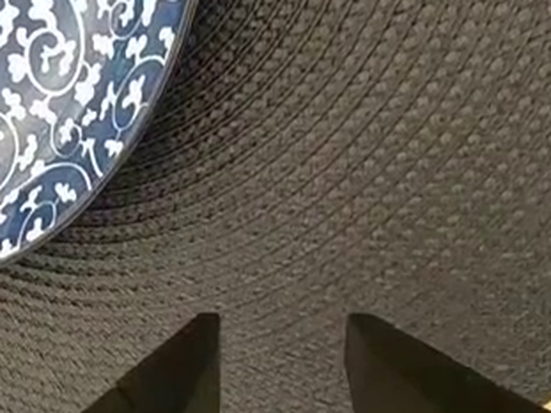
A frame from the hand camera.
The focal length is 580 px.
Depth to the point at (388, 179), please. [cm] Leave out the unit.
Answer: 15.1
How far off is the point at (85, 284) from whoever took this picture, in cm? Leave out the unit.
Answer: 17.8
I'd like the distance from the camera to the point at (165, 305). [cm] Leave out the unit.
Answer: 17.2
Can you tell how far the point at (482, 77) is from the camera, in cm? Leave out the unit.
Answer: 14.3
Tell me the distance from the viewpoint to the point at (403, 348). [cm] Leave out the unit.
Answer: 8.7
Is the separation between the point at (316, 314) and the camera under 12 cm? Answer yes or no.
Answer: No
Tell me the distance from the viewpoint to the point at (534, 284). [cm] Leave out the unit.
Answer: 14.7
